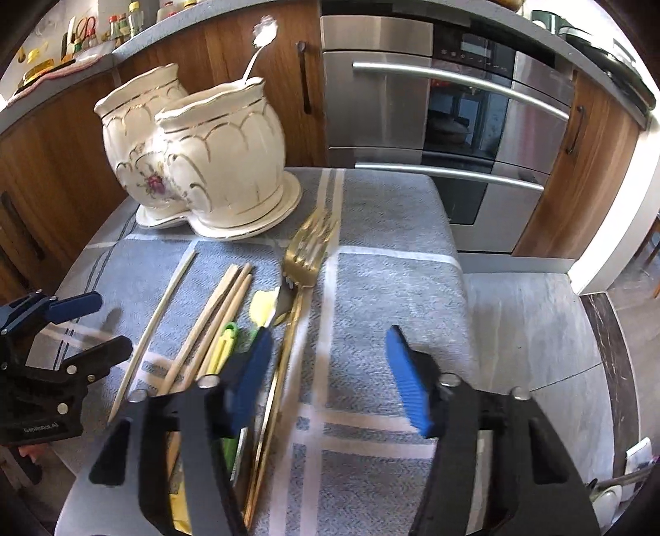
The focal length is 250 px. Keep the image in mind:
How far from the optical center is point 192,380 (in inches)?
5.02

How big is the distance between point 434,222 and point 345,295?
0.352 feet

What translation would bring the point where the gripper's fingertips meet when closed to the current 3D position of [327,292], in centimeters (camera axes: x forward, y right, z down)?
(3.6, -0.1, -2.2)

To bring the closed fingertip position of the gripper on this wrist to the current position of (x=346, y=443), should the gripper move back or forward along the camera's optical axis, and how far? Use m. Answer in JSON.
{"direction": "back", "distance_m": 0.025}

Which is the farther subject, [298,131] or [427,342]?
[298,131]

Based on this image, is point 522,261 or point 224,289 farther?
point 522,261

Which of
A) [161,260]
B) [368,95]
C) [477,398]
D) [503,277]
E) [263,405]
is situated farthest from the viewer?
[503,277]

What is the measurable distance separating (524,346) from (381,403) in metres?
0.787

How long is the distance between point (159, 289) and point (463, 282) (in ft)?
0.773

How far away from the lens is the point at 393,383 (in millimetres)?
123

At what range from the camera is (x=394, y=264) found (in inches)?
6.90

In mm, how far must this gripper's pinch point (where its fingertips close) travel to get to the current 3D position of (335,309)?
30

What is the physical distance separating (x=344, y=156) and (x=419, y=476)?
0.543 meters

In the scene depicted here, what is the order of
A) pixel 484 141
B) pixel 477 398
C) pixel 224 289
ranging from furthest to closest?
pixel 484 141 > pixel 224 289 > pixel 477 398

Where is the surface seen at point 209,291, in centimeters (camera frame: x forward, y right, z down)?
(17.2, -8.6, 1.5)

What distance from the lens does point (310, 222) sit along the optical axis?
0.208 m

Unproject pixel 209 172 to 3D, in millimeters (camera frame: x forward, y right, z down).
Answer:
(136, -72, -60)

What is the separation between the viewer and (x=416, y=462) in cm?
9.3

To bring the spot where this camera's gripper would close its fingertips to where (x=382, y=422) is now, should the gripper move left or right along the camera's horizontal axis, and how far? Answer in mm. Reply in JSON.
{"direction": "right", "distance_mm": 27}

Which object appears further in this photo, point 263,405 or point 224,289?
point 224,289

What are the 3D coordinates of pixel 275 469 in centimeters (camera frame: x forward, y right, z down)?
(9.6, -2.6, 9.9)

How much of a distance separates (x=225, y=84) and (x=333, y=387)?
23.1 centimetres

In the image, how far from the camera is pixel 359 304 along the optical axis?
158 millimetres

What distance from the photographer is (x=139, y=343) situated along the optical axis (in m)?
0.143

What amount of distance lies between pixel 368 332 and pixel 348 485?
0.089m

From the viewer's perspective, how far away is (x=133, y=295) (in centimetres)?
17.2

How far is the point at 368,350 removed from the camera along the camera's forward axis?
0.137m
